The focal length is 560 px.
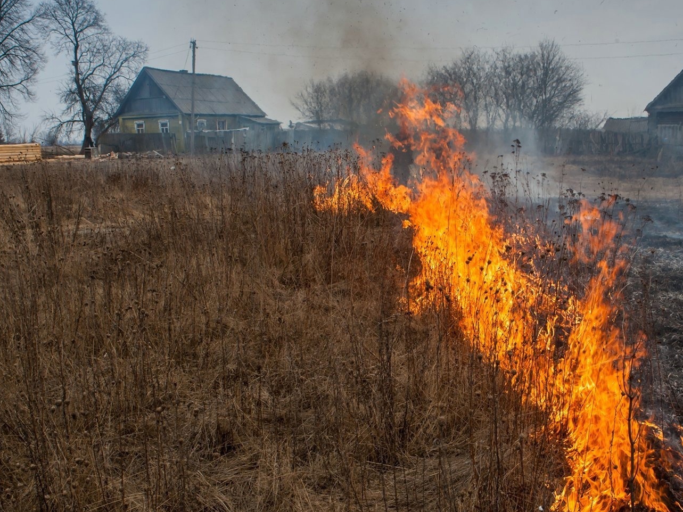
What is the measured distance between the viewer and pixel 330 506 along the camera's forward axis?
3.22 metres

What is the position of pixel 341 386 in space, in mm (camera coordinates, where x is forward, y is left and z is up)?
(4356, -16, -1006)

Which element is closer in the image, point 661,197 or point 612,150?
point 661,197

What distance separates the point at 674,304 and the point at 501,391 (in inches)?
140

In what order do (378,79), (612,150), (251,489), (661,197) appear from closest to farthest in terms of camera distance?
(251,489) → (378,79) → (661,197) → (612,150)

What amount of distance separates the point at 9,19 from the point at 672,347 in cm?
3924

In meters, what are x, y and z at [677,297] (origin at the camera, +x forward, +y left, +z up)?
(6.15, -3.97, -0.50)

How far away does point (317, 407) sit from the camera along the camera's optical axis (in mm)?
4224

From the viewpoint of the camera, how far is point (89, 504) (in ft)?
10.7

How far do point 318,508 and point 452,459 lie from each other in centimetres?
96

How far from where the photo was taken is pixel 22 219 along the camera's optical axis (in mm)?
8996

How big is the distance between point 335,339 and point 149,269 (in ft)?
7.90

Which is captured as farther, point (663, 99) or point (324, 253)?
point (663, 99)

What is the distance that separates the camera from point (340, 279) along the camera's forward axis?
22.9ft

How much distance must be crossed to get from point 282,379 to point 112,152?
85.5ft

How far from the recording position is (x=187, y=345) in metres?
5.14

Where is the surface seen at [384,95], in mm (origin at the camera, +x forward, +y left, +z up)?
(10901, -862, 3144)

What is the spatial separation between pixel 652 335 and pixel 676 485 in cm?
219

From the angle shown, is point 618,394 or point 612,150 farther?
point 612,150

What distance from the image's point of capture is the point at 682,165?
21.4 m

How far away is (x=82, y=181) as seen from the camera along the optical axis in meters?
12.0

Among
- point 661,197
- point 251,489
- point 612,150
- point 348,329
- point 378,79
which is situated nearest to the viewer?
point 251,489

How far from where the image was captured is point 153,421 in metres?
4.07
